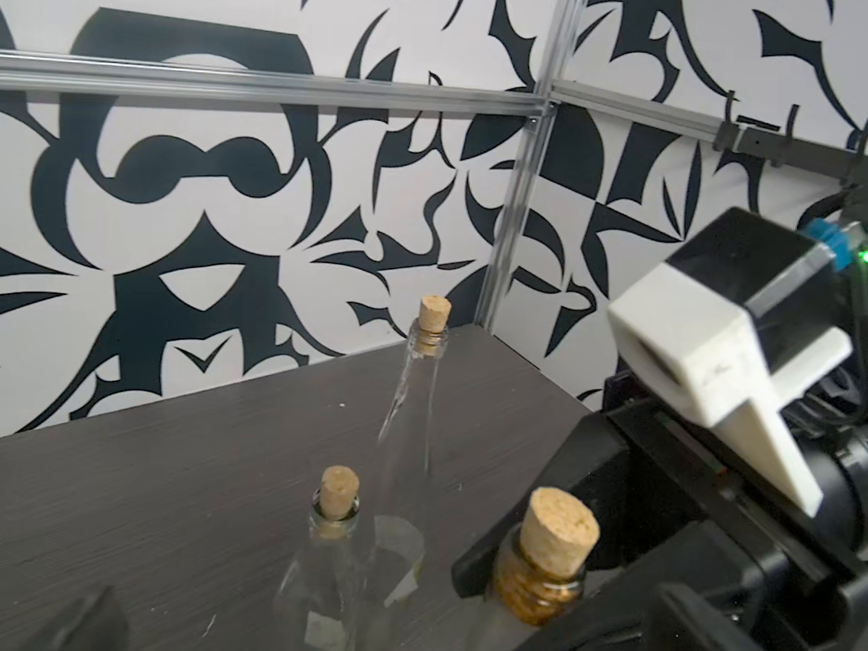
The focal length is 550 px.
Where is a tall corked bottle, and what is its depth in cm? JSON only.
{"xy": [318, 593], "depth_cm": 33.3}
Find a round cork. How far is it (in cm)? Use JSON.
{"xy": [558, 539], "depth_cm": 16.5}
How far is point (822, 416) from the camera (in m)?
0.200
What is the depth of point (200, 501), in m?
0.632
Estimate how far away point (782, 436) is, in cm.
15.2
